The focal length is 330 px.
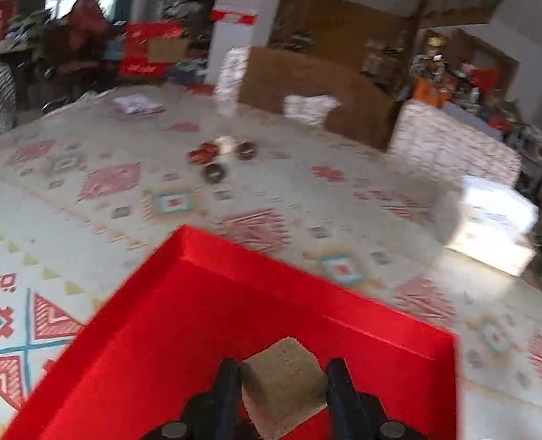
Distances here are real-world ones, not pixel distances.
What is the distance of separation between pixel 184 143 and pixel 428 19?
4594mm

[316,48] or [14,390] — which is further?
[316,48]

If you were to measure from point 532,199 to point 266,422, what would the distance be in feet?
13.63

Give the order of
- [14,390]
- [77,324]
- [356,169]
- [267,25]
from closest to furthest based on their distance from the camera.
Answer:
[14,390], [77,324], [356,169], [267,25]

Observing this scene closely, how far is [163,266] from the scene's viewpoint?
0.767 ft

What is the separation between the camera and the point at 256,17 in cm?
214.4

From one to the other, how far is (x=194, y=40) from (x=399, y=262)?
8.821 feet

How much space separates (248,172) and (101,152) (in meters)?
0.21

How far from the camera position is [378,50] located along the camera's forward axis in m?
3.29

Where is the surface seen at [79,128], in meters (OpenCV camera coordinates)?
(-0.317, -0.168, 0.467)

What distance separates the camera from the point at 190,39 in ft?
7.80

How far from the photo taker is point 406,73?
8.145ft

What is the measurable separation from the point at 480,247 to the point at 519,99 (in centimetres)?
475.5

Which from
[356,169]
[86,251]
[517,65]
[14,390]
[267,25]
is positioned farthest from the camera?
[517,65]

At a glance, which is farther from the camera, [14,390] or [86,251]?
[86,251]

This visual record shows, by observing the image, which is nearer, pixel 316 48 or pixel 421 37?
pixel 421 37

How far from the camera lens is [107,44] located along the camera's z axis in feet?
9.20

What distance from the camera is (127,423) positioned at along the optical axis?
0.467 ft

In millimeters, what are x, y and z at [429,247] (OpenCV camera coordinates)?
(200, 28, 379)

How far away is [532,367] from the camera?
0.789ft

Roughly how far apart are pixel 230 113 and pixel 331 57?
3311mm

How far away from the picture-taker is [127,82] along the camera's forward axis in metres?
2.36

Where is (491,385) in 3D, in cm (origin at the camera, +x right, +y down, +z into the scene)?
(19.9, 13.8, 21.5)
